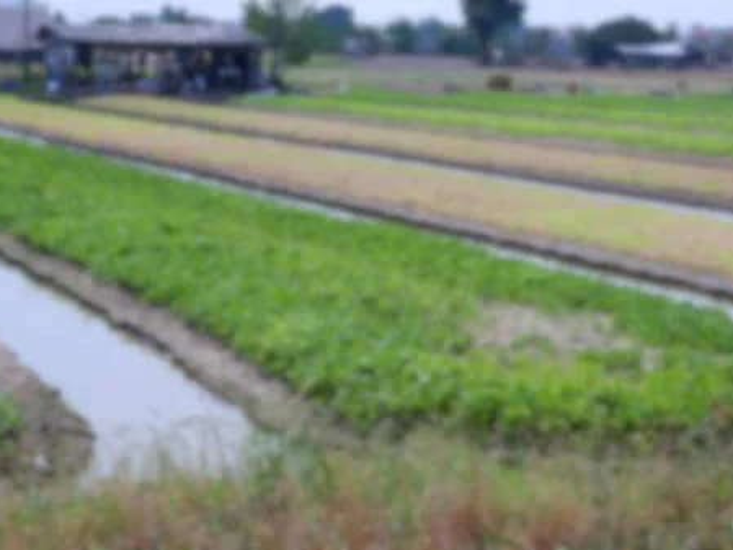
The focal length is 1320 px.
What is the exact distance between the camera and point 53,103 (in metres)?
36.5

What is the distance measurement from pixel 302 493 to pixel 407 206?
11.8 metres

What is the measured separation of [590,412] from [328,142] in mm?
18708

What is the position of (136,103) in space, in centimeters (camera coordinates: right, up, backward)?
(-633, 472, -3648)

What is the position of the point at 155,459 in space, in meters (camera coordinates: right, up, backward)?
(-0.88, -0.77, -5.53)

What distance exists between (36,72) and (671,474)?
4750 centimetres

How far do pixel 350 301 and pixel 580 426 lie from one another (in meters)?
3.10

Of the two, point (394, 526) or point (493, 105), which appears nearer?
point (394, 526)

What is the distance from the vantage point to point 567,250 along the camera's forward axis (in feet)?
43.2

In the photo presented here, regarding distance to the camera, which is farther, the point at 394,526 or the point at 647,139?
the point at 647,139

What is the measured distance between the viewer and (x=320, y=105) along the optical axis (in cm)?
3523

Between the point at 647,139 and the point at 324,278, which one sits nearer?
the point at 324,278

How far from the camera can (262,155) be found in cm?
2250

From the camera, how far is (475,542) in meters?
4.45

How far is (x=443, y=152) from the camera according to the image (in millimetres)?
23646

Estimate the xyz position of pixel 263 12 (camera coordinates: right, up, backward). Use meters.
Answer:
(-3.77, 9.64, -48.48)

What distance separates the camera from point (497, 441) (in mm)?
7305

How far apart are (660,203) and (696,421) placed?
10.5 meters

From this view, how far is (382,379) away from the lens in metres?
8.09

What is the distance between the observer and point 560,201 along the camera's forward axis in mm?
16617

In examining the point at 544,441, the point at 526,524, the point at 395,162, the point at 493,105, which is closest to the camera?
the point at 526,524

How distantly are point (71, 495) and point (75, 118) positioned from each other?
26.8 metres

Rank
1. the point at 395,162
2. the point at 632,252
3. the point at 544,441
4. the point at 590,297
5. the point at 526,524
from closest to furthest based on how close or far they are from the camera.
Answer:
1. the point at 526,524
2. the point at 544,441
3. the point at 590,297
4. the point at 632,252
5. the point at 395,162
